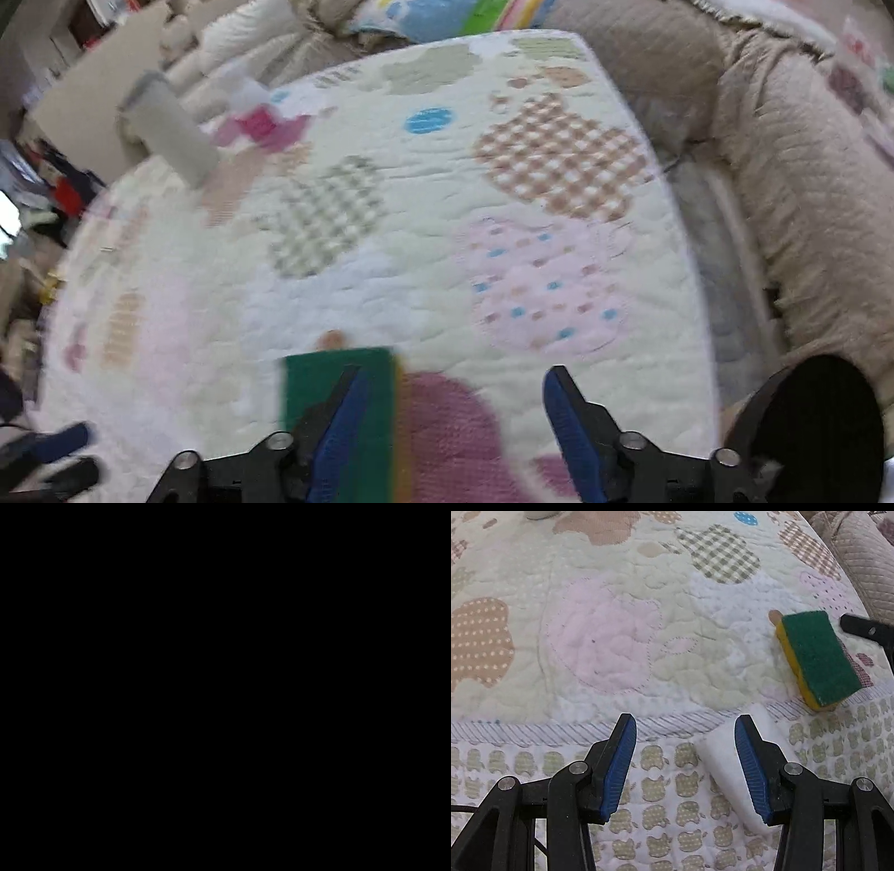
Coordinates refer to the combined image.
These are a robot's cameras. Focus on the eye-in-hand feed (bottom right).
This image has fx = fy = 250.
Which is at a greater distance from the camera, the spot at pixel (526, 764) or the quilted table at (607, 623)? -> the quilted table at (607, 623)
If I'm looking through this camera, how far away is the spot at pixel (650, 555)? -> 0.252 m
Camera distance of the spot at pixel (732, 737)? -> 0.164 m
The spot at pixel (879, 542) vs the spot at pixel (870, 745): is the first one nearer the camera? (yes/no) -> no
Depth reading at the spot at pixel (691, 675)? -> 0.211 m
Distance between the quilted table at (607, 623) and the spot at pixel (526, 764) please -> 0.139 m
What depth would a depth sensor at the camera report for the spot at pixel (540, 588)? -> 0.218 m
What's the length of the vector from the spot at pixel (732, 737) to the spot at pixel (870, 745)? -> 0.188 m
